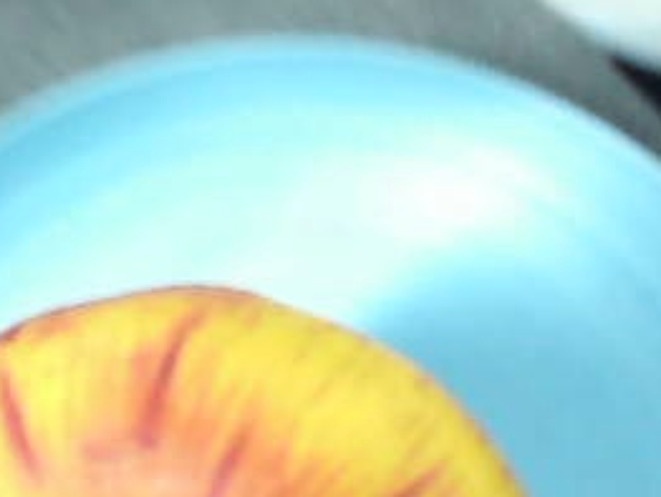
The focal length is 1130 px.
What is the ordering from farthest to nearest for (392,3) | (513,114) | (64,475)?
(392,3) → (513,114) → (64,475)

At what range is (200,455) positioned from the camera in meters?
0.088

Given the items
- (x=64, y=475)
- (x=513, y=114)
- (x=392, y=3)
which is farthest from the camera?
(x=392, y=3)

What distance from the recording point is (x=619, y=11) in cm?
15.5

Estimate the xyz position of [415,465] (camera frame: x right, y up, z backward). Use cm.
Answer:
(0.7, -1.7, -9.2)

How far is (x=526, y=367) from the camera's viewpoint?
9.05 inches

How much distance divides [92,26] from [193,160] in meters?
0.041

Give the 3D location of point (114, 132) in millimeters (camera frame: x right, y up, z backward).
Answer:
(-41, 23, -218)

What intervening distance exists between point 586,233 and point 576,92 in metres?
0.037

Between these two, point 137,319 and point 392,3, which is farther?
point 392,3

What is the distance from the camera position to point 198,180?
22.7cm

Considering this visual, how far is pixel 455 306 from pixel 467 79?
0.145 feet

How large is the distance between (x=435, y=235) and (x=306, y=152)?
0.030 meters

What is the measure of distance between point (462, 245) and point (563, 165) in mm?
24

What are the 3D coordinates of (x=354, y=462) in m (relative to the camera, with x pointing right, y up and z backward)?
(0.002, -0.017, -0.090)

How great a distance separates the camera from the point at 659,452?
0.227 metres

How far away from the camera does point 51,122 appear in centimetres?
21.2

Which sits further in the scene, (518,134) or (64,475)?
(518,134)

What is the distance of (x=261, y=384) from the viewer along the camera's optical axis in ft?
0.298

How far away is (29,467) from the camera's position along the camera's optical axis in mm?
86

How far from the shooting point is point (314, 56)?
219 mm

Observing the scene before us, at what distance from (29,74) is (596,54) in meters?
0.119

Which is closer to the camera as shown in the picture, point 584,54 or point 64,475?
point 64,475
